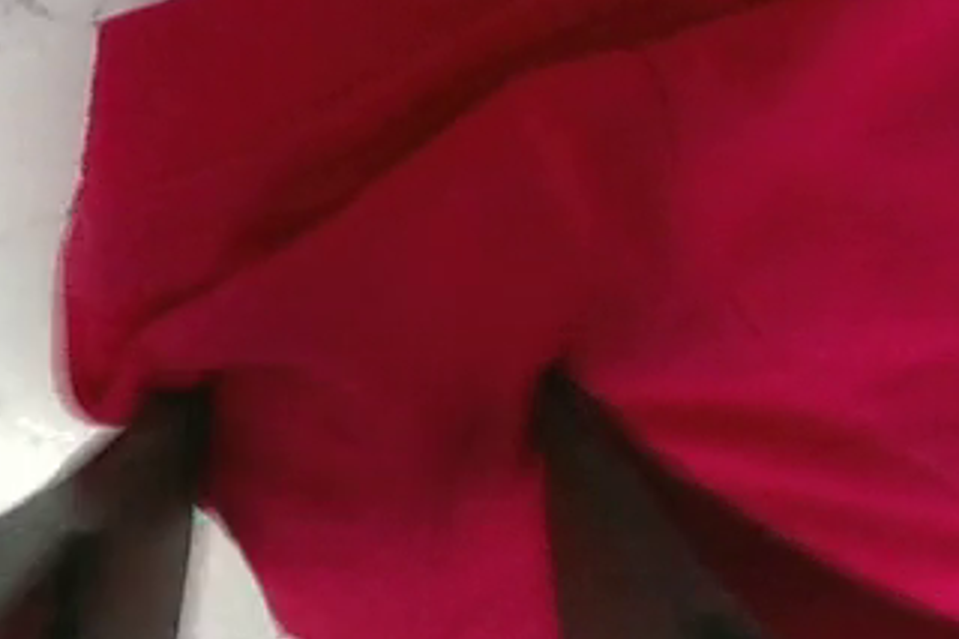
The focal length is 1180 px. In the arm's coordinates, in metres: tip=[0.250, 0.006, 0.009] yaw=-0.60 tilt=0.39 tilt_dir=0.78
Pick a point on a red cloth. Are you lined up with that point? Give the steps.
Red cloth: pixel (849, 97)
Spot straight below the gripper: (363, 412)
Offset right in the picture ~ 0.053 m
Offset up in the picture ~ 0.043 m
Picture right, in the arm's axes = (cos(yaw), sin(yaw)) = (cos(-0.60), sin(-0.60)) = (0.825, -0.565)
Picture up, in the arm's axes = (-sin(yaw), cos(yaw)) = (0.565, 0.825)
Move = offset right * picture right + offset up * picture up = 0.053 * (0.825, -0.565) + 0.043 * (0.565, 0.825) = (0.068, 0.006) m
Target = tip + move = (0.250, 0.006) + (0.068, 0.006) = (0.318, 0.012) m
Distance to move = sqrt(0.068**2 + 0.006**2) = 0.068 m
Lined up (within 0.02 m)? 0.068 >= 0.02, so no
